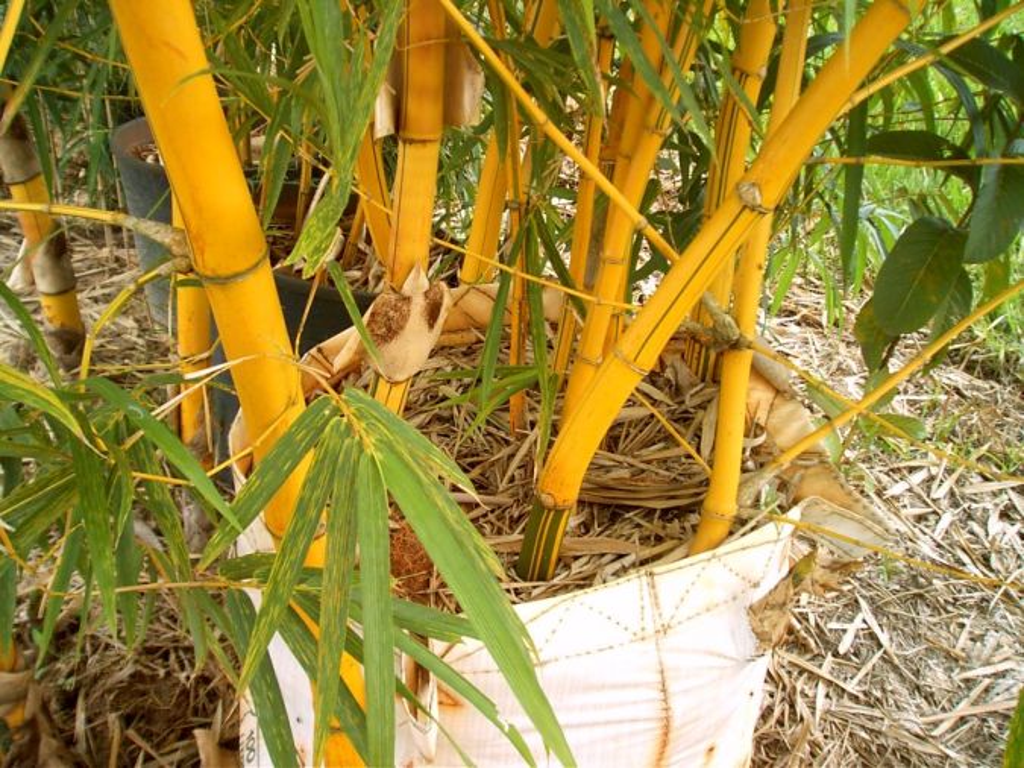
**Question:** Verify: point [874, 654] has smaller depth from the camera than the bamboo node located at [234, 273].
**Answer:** No.

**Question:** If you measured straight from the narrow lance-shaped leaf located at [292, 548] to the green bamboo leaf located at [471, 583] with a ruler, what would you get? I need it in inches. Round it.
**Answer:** Around 4 inches.

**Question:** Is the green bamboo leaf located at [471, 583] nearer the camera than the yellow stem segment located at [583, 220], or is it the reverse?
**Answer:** The green bamboo leaf.

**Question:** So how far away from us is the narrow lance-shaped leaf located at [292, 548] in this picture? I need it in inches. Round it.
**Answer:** Around 32 inches.

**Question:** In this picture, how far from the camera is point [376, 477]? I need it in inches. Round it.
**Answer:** Around 32 inches.

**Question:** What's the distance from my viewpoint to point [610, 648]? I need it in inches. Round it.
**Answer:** Around 43 inches.

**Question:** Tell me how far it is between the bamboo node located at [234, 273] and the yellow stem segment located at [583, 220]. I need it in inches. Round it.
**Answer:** Around 18 inches.

